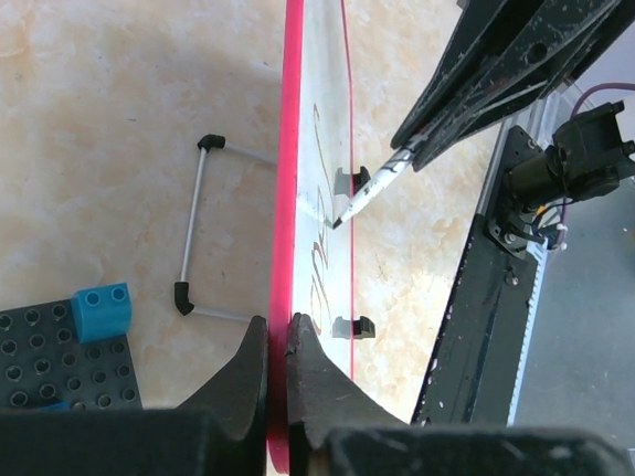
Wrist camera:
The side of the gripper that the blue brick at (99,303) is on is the left.
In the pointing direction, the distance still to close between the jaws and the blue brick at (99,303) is 9.3 centimeters.
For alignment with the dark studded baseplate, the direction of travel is left.
